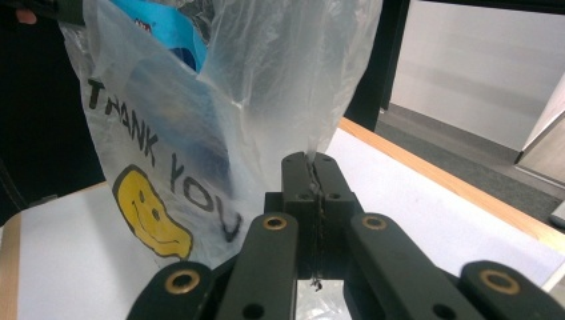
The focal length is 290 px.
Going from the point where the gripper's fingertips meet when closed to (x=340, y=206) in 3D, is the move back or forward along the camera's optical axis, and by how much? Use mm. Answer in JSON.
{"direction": "back", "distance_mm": 33}

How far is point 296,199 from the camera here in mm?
81

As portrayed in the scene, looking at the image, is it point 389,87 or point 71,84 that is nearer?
point 71,84

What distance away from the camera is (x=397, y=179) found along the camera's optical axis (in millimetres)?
430

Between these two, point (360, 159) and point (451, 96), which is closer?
point (360, 159)

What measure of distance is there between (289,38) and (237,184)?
77mm

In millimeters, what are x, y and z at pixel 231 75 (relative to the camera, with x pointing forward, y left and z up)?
(138, 24, 40)

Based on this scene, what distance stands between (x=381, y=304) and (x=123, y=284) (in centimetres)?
32.9

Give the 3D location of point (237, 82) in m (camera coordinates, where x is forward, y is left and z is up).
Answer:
(0.138, 0.021, 0.037)

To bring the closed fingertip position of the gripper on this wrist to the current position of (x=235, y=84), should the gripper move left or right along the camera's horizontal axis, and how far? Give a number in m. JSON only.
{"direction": "left", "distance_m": 0.031}

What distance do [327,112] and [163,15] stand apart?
0.498 ft

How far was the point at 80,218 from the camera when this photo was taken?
0.382m

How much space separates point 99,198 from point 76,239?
0.238ft

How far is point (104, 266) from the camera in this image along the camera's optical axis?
32.3 centimetres

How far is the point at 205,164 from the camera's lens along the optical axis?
0.152 m

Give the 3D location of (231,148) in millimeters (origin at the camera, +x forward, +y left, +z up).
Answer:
(145, 25, 5)

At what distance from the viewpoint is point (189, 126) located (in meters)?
0.146

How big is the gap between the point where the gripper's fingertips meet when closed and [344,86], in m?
0.047

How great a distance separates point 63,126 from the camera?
3.294 feet

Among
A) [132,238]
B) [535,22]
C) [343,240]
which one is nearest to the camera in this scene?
[343,240]

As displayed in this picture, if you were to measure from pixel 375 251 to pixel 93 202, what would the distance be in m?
0.447

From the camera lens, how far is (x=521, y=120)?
1.367m

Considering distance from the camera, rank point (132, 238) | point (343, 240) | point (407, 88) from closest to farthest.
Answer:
point (343, 240), point (132, 238), point (407, 88)

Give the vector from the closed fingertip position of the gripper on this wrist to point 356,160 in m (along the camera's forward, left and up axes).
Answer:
(0.360, -0.112, 0.005)

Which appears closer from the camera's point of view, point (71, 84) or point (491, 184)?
point (71, 84)

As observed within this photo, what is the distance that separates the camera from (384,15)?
116.7 centimetres

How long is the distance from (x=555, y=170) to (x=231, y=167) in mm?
1846
